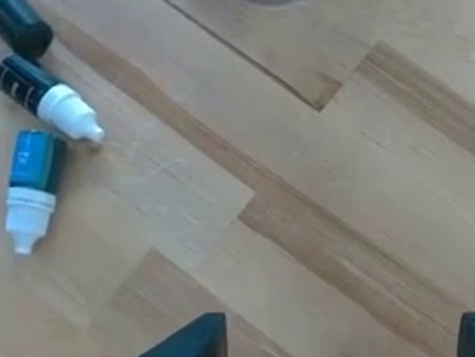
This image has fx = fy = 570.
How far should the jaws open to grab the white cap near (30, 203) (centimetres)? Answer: 1.5 centimetres
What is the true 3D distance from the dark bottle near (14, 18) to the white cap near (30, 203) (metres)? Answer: 0.079 metres
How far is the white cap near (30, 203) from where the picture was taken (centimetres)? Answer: 21.8 centimetres
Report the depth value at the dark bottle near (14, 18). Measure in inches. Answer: 9.0 inches
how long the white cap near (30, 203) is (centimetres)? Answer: 2.6 centimetres
